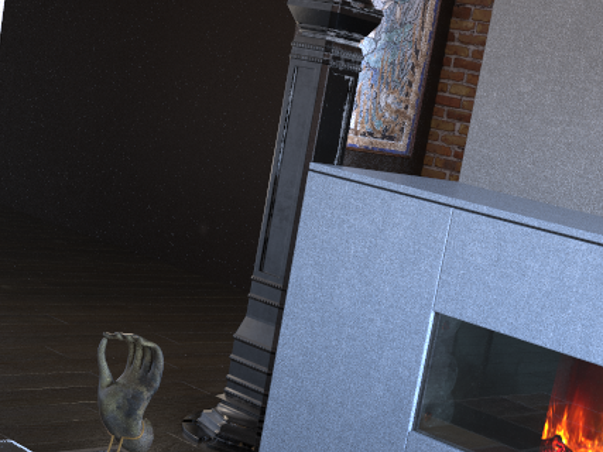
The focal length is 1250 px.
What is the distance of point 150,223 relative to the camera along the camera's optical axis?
6724 millimetres

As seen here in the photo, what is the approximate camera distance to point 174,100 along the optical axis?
663 cm

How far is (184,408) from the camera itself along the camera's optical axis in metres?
3.86

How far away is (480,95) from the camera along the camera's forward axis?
5739 millimetres

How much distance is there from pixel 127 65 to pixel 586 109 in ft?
8.77

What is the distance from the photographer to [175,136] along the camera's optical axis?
6606 millimetres

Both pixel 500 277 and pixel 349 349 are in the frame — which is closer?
pixel 500 277

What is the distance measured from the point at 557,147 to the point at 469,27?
57.6 inches

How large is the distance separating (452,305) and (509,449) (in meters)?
0.36

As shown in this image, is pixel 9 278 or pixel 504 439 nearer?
pixel 504 439

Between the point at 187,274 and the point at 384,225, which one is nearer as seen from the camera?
the point at 384,225

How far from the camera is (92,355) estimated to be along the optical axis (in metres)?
4.35

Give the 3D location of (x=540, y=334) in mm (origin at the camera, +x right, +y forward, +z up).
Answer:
(525, 2719, -236)

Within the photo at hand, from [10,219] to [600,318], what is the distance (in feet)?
16.6

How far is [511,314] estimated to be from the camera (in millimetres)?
2775

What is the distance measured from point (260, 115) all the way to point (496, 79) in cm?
119

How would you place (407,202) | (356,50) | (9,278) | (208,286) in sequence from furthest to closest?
(208,286) > (9,278) > (356,50) > (407,202)

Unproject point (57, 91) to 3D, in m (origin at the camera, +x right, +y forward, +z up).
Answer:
(-1.37, 7.35, 0.75)

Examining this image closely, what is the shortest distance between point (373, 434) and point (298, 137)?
3.01ft

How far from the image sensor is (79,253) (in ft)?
21.1

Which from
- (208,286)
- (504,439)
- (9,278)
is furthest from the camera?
(208,286)

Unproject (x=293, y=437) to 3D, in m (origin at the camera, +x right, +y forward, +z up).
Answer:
(-0.02, 3.24, -0.55)

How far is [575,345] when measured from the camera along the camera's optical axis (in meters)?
2.65
